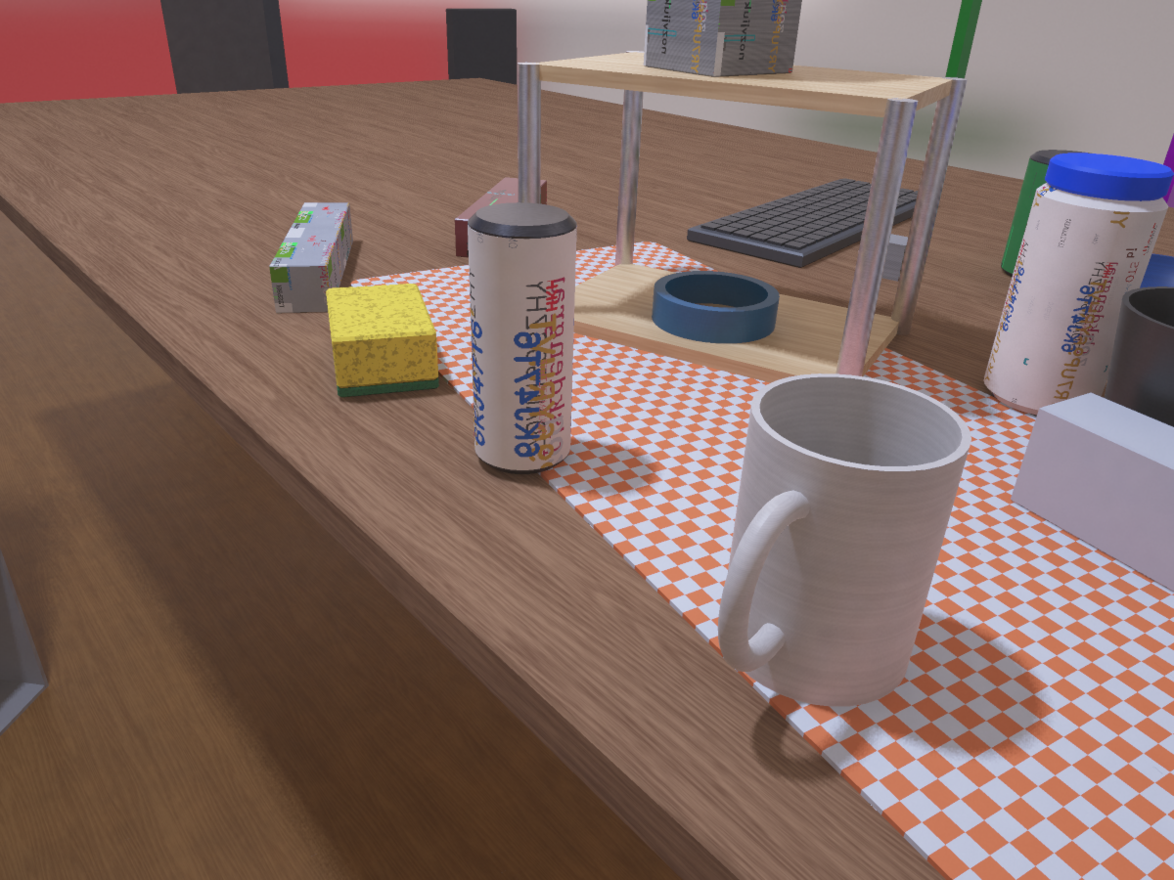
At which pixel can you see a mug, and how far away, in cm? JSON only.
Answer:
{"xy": [838, 535], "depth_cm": 28.9}

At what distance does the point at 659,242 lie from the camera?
87.9 centimetres

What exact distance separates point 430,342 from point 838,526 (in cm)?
32.1

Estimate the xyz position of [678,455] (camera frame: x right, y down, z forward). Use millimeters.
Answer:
(52, 9, 488)

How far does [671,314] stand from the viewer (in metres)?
0.62

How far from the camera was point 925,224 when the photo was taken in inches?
24.65

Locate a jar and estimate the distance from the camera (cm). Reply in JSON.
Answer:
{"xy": [1075, 277], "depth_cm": 50.3}

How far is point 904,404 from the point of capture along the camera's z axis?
331 mm

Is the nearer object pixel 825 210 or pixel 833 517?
pixel 833 517

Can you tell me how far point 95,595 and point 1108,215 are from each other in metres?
1.67

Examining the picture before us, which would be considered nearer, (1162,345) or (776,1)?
(1162,345)

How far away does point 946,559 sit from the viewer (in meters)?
0.41

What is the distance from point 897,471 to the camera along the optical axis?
0.901 feet

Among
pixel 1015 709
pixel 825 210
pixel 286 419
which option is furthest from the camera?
pixel 825 210

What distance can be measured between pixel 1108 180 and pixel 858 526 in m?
0.33

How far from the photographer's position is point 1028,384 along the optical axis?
540mm

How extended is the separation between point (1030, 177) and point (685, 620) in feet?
2.06

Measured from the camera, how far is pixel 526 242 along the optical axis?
1.311ft

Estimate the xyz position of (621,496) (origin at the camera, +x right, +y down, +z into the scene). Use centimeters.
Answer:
(1.8, 2.9, 44.8)
